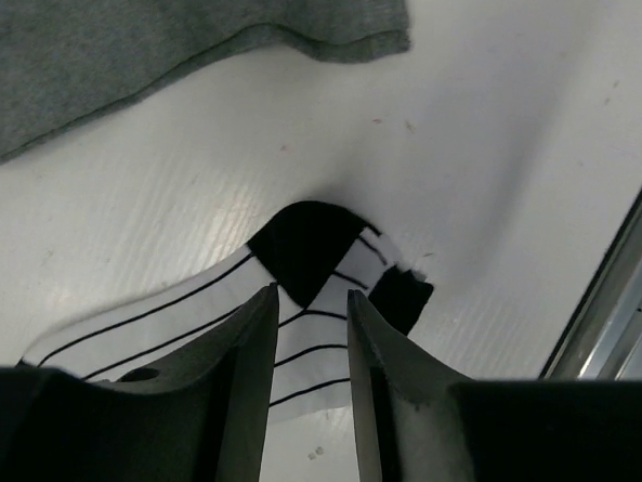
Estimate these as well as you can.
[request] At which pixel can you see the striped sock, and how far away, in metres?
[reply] column 309, row 255, 0.187 meters
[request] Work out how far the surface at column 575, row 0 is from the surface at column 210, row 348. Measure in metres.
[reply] 0.204 meters.
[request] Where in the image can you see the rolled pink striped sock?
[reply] Not in this picture.
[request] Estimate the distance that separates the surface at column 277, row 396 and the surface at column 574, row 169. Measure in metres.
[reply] 0.176 meters.
